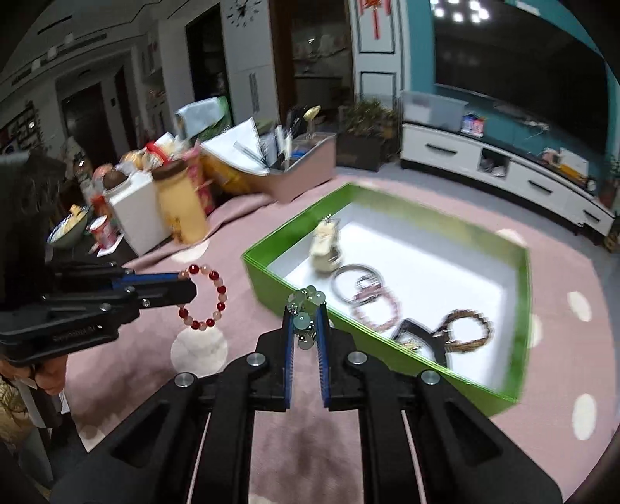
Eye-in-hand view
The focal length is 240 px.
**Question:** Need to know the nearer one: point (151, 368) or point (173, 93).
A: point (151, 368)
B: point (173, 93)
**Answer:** A

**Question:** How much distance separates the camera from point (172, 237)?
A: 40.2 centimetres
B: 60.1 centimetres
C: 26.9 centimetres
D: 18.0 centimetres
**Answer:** A

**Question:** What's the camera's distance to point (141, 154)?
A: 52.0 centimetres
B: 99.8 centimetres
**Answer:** A

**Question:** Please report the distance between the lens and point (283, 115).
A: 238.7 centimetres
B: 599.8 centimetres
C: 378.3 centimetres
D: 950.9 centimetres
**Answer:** A

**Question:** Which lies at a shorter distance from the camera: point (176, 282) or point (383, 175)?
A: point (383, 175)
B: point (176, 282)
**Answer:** B

